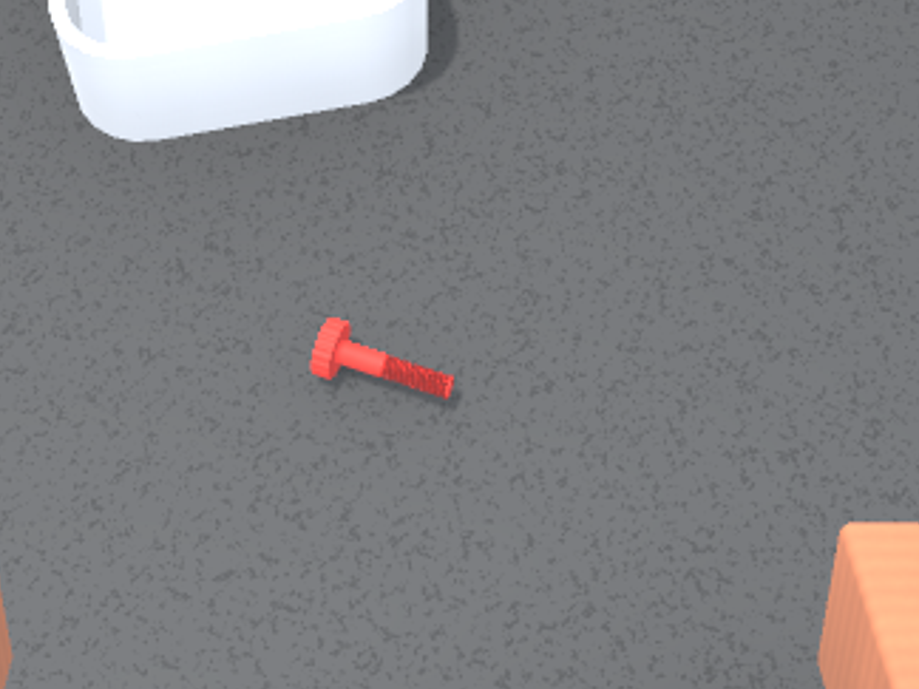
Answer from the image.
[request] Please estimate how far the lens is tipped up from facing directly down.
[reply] 28 deg
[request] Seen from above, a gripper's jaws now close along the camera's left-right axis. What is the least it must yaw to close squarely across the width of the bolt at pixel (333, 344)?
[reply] 71 deg
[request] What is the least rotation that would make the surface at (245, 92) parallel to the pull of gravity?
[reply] 0 deg
